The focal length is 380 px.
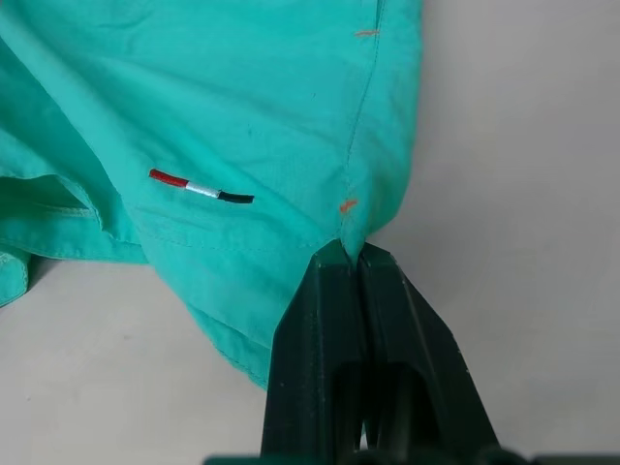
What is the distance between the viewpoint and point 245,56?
6.23 inches

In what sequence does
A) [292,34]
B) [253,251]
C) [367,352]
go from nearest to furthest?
1. [367,352]
2. [253,251]
3. [292,34]

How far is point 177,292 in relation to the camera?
5.09 inches

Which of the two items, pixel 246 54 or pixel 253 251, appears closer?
pixel 253 251

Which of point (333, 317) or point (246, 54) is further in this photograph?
point (246, 54)

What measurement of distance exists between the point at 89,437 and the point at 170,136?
126 millimetres

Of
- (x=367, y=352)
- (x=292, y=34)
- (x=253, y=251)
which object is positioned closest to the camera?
(x=367, y=352)

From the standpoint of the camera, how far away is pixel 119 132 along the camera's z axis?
0.483 feet

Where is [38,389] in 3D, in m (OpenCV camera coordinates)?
(-0.117, 0.066, 0.162)

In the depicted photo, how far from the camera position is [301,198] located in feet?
0.39

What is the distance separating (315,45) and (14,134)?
0.423ft

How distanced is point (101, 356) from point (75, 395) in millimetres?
19

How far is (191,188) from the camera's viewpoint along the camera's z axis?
5.33 inches

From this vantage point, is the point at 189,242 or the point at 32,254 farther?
the point at 32,254

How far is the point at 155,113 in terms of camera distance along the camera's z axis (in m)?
0.15

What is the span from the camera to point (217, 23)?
16.6cm

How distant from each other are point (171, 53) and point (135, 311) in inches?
4.41

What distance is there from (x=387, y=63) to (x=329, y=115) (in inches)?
1.25

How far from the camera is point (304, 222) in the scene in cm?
11.6

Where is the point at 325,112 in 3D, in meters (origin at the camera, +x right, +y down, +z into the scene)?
(0.005, -0.044, 0.135)

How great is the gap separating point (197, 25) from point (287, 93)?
2.46 inches

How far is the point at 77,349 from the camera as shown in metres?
0.16

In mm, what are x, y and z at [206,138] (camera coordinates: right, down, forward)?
(-38, -37, 142)
